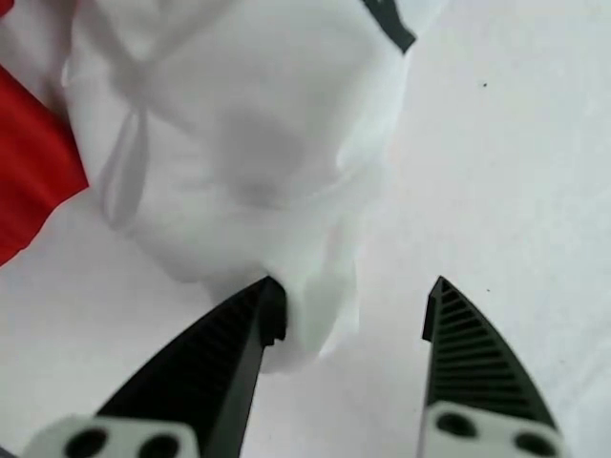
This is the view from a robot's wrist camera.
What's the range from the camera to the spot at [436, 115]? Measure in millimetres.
143 millimetres.
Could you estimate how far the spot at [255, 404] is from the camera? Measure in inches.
7.1 inches.
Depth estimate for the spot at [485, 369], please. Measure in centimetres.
9.5 centimetres.
